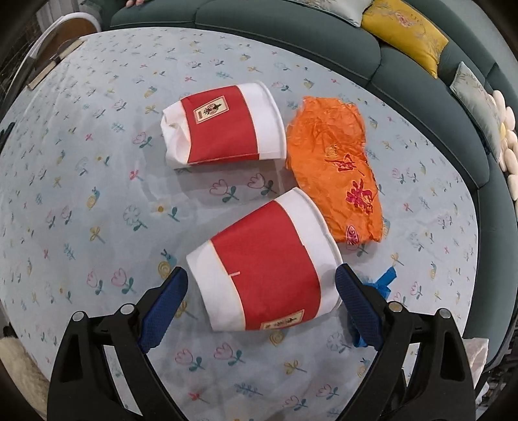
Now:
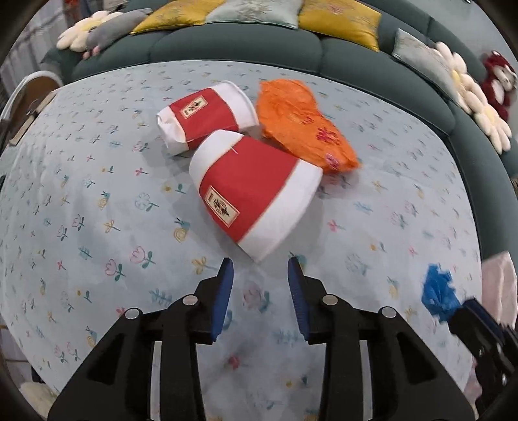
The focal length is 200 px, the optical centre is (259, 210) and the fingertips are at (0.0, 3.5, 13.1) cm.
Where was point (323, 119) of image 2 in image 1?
[365, 166]
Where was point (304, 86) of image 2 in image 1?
[357, 115]
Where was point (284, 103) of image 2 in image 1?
[325, 132]
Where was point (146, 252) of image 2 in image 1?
[127, 277]
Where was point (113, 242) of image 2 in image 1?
[96, 252]
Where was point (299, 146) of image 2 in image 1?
[321, 205]
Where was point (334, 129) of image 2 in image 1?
[372, 184]
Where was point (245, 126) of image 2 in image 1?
[268, 157]
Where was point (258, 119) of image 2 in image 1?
[287, 149]
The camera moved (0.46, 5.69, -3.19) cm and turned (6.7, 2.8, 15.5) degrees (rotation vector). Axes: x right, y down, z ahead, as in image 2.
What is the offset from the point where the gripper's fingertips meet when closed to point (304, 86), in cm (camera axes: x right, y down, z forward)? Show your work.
Same point in image 1: (357, 115)
Lens distortion: too large to triangulate
Depth ≈ 20.2 cm
Right of the camera ≈ 5.3 cm
Down from the camera ≈ -14.7 cm
From the fingertips = (right, down, depth) − fingertips = (5.3, -14.7, 20.2) − (0.0, 3.5, 13.1) = (5.3, -18.2, 7.1) cm
Between the fingers? no
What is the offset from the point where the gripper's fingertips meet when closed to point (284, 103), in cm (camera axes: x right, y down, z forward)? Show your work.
Same point in image 1: (325, 132)
Lens distortion: too large to triangulate
Depth ≈ 18.9 cm
Right of the camera ≈ 2.6 cm
Down from the camera ≈ -11.3 cm
From the fingertips = (right, down, depth) − fingertips = (2.6, -11.3, 18.9) − (0.0, 3.5, 13.1) = (2.6, -14.8, 5.8) cm
Between the fingers? no
